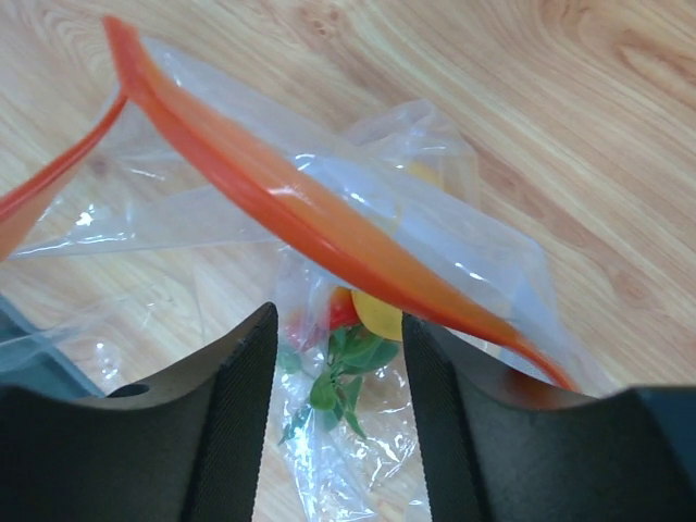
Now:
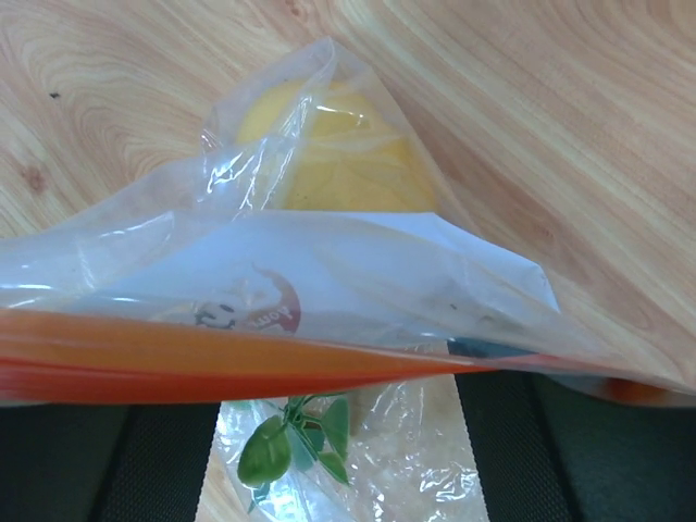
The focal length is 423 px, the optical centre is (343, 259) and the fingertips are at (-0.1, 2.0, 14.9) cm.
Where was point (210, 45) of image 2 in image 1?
[254, 55]
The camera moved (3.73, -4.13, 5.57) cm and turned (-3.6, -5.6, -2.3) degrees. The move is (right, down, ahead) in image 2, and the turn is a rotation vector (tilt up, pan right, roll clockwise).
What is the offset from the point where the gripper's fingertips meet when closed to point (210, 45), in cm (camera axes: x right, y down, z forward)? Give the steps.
In image 1: (254, 55)
Lens distortion: small
Corrected for the turn = (254, 55) rotated by (3.6, 5.6, 2.3) degrees = (303, 22)
Disparity in x = 303 − 210 = 93 px
Pixels from centre = 303 − 343 = -40 px
Depth = (focal length × move right − pixels from centre × move ahead) / disparity = (423 × 3.73 − (-40) × 5.57) / 93 = (1577.79 − (-222.8)) / 93 = 1800.59 / 93 = 19.4 cm
Right of the camera ≈ -6.2 cm
Down from the camera ≈ -10.0 cm
From the fingertips = (right, down, depth) − fingertips = (-6.2, -10.0, 19.4) − (-0.1, 2.0, 14.9) = (-6.1, -12.0, 4.5) cm
Between the fingers? no
